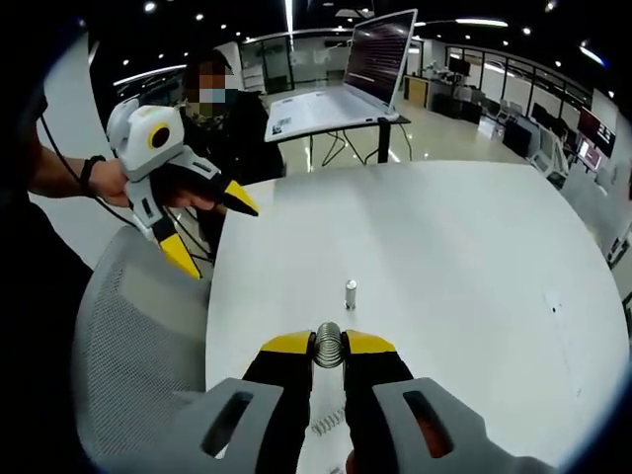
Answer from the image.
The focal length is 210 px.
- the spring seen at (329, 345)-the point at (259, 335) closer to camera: spring seen at (329, 345)
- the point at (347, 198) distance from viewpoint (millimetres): 411
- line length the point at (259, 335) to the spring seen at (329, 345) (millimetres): 180
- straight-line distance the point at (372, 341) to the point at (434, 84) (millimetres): 5256
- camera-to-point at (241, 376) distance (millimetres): 206
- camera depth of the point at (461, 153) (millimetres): 2198
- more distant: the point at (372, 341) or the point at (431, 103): point at (431, 103)
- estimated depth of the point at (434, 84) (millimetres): 3153
